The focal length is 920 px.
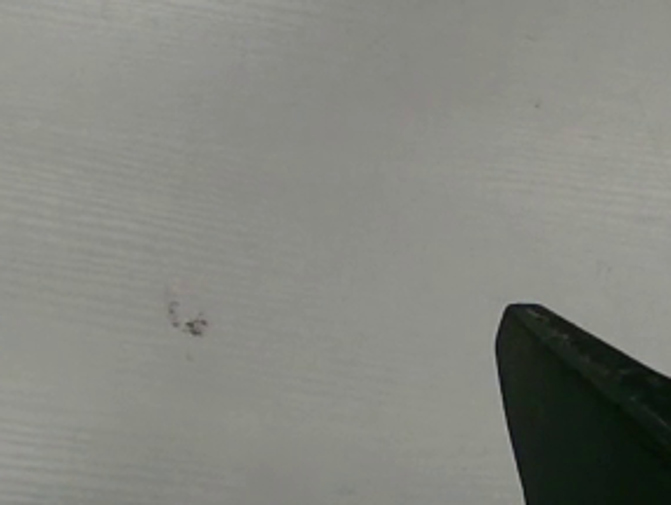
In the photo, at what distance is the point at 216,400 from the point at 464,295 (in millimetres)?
103

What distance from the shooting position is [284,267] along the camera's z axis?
0.345 meters

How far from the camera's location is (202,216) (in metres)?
0.338

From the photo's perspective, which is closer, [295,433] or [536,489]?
[536,489]

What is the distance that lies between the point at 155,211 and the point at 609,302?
180 mm

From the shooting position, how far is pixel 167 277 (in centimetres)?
33.8

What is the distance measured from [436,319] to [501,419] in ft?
0.157

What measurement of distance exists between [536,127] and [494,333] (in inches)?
3.19

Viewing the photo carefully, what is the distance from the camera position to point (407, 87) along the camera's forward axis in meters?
0.347

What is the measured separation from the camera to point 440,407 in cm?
35.9

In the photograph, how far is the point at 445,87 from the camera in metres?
0.349

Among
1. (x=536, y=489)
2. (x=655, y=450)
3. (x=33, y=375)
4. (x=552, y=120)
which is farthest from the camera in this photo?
(x=552, y=120)

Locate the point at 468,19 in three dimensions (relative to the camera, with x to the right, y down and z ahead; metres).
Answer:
(0.050, -0.089, 0.349)

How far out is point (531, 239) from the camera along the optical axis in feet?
1.181

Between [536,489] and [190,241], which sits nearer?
[536,489]

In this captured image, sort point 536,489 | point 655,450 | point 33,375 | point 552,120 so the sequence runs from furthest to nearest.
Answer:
point 552,120, point 33,375, point 536,489, point 655,450

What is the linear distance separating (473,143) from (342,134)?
0.167ft

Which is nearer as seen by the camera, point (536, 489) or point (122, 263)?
point (536, 489)

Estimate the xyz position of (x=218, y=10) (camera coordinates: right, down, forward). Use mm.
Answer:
(-43, -90, 333)

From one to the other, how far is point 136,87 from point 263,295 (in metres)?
0.090

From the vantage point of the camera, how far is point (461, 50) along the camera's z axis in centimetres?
34.9

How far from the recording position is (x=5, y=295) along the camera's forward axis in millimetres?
328

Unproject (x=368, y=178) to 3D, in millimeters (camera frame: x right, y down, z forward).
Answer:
(12, -28, 347)
